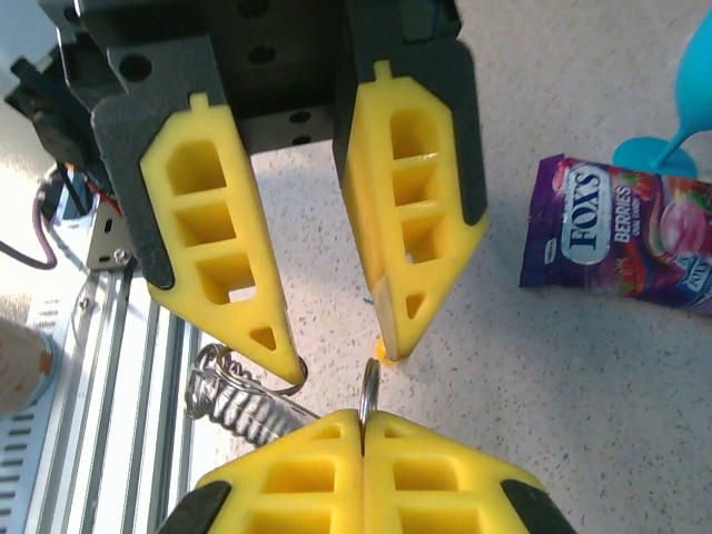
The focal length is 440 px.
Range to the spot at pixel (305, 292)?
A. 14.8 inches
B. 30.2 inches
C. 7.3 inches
A
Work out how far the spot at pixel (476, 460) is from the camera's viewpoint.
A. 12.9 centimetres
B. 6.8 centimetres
B
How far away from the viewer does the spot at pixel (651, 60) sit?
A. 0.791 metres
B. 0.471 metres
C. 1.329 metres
B
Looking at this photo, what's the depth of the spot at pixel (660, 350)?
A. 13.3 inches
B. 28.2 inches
A
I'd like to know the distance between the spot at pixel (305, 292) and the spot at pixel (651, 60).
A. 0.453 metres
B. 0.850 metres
A
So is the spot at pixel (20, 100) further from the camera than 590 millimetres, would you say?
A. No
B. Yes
A
